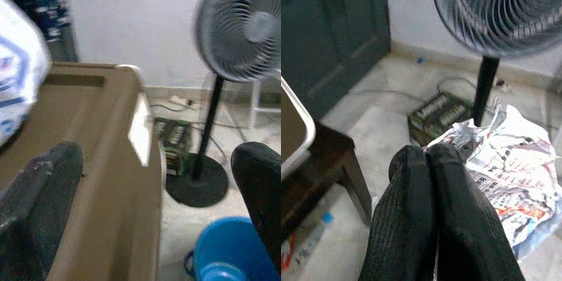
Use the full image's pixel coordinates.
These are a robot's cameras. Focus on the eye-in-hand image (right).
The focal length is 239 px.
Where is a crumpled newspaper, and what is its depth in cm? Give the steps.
Location: (512, 159)
Opposite edges: (478, 127), (557, 227)
Size in the image = √((557 - 478)² + (227 - 127)²) = 127 px
Actual size ≈ 6.3 cm
Distance from the camera = focal length · actual size / size in the image = 239 · 6.3 / 127 = 11.9 cm
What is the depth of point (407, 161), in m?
0.079
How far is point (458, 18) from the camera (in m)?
0.392
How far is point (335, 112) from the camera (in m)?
1.109
